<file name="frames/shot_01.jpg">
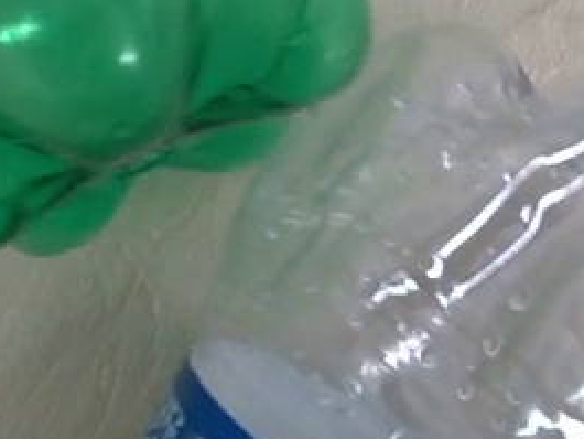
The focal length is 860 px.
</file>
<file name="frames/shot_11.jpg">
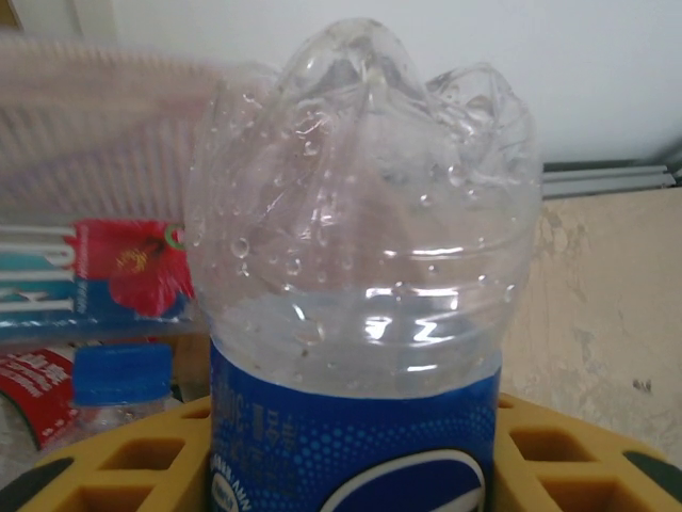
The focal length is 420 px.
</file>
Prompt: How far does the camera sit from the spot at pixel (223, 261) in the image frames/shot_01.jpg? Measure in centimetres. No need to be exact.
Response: Around 13 cm.

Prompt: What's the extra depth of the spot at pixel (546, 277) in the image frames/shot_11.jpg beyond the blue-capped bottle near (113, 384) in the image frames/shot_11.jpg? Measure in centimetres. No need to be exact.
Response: The spot at pixel (546, 277) in the image frames/shot_11.jpg sits 40 cm further back.

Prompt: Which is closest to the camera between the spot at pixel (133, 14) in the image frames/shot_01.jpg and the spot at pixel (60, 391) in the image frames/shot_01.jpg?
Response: Should be the spot at pixel (133, 14) in the image frames/shot_01.jpg.

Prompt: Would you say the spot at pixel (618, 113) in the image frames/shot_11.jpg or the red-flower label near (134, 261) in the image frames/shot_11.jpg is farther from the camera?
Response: It's the spot at pixel (618, 113) in the image frames/shot_11.jpg.

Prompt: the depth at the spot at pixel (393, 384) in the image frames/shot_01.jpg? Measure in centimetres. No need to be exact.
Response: The camera is 8 cm from the spot at pixel (393, 384) in the image frames/shot_01.jpg.

